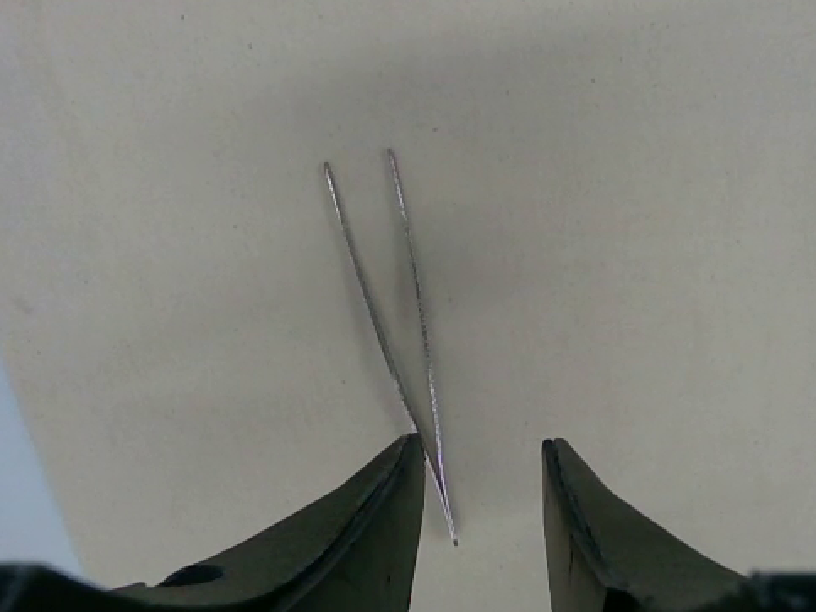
Operator: For alignment with the tweezers located at x=440, y=489, what lateral step should the arm take, in m? A rough figure will do.
Robot: About 0.02 meters to the left.
Operator: In gripper-forward terms, how far away is the tweezers located at x=440, y=489 from the tips, in m? A rough figure will do.
Robot: 0.04 meters more.
